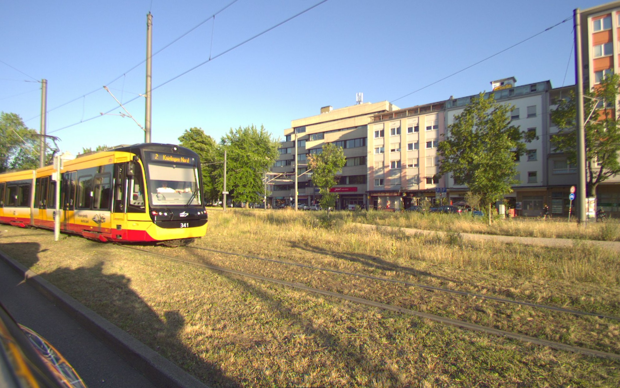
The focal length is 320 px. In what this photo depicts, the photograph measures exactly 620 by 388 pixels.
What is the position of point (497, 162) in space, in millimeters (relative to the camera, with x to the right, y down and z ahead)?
(9589, -1479, 16041)

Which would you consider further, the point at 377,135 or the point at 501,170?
the point at 377,135

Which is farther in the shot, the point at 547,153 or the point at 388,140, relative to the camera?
the point at 388,140

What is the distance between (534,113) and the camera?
1729 inches

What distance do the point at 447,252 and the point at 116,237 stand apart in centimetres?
1119

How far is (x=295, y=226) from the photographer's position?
1798 cm

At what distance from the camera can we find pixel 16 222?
19.0 m

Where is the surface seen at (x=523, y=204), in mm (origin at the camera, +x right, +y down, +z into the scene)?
(30512, 1547, 44998)

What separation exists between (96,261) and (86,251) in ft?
6.93

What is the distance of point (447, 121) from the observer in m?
51.7

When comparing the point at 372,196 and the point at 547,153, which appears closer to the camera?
the point at 547,153

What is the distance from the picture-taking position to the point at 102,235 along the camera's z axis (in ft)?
36.4

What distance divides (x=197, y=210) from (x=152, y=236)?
1.81 m

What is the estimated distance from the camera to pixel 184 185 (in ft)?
39.9

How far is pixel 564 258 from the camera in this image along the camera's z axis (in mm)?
8320

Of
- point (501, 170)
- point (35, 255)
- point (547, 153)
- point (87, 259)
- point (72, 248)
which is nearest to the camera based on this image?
point (87, 259)

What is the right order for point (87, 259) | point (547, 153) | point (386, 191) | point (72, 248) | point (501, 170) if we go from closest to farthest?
point (87, 259), point (72, 248), point (501, 170), point (547, 153), point (386, 191)

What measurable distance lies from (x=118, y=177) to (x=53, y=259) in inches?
134

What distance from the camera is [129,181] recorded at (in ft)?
37.5

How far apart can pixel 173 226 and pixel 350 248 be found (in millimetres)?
5843

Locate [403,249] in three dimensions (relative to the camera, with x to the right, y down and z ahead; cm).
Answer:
(312, 174, 1027)

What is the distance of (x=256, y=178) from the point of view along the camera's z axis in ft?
205

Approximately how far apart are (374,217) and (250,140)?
41.1 m
